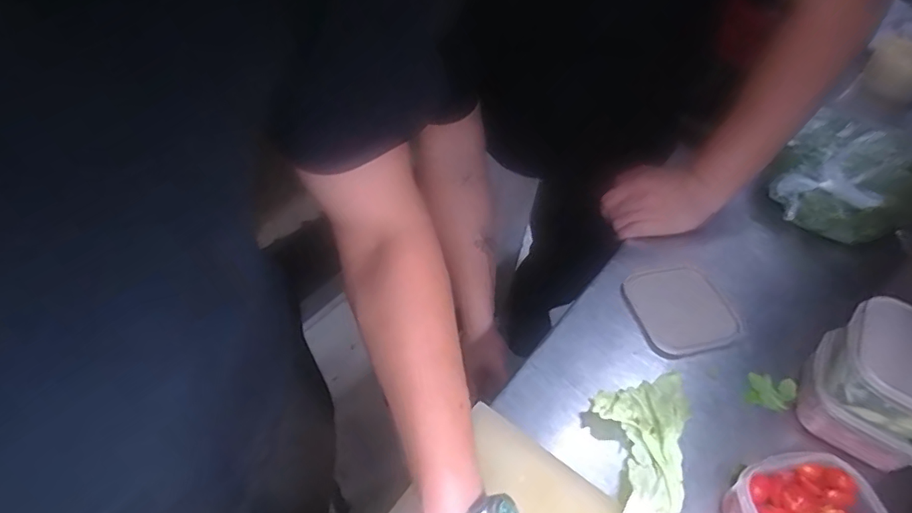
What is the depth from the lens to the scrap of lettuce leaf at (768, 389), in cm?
55.3
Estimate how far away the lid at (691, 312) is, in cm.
62.0
